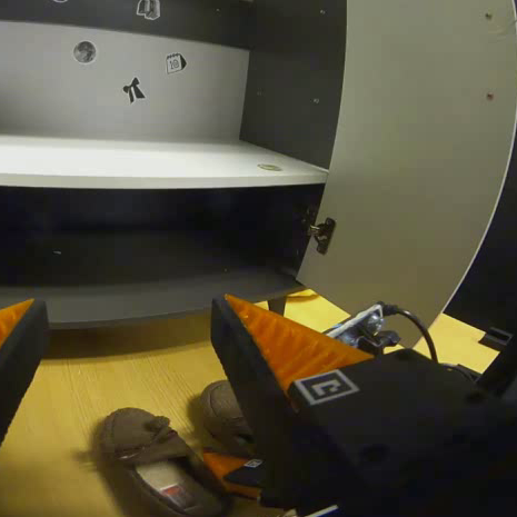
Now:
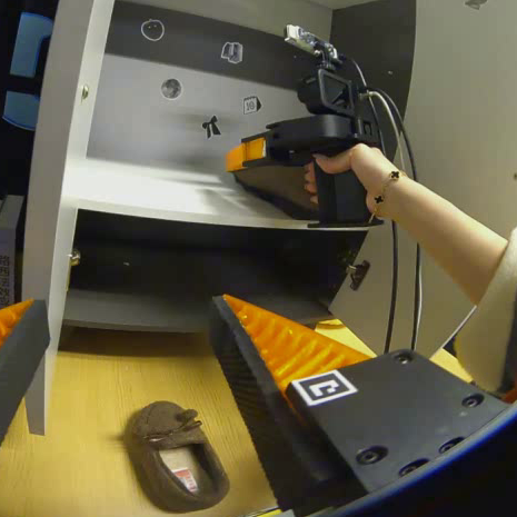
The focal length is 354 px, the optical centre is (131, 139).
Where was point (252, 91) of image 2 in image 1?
[175, 48]
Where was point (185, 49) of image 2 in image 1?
[96, 9]
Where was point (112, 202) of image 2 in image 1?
[19, 174]
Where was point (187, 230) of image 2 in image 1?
[114, 202]
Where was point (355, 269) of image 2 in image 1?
[318, 229]
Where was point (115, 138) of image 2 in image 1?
[23, 110]
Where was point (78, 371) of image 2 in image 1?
hidden
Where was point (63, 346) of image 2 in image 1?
hidden
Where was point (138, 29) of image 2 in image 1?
out of view
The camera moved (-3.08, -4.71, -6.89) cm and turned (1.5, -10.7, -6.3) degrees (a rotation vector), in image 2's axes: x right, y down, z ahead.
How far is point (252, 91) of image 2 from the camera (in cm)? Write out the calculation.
In image 1: (175, 48)
Lens distortion: too large to triangulate
Depth: about 68.4 cm
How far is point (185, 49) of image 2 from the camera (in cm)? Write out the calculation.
In image 1: (96, 9)
Lens distortion: too large to triangulate
Depth: about 66.7 cm
